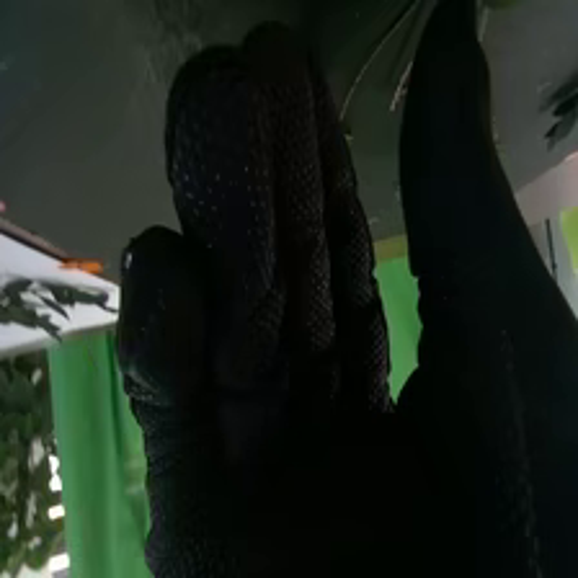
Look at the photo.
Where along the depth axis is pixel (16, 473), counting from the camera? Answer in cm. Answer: ~242.5 centimetres
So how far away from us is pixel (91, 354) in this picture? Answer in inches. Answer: ~49.0 inches
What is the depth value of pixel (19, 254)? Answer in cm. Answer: ~18.5 centimetres
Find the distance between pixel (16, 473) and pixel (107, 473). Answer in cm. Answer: ~199.8 centimetres
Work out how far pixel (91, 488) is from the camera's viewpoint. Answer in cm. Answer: ~120.0 centimetres
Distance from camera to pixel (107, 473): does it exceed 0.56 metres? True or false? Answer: true
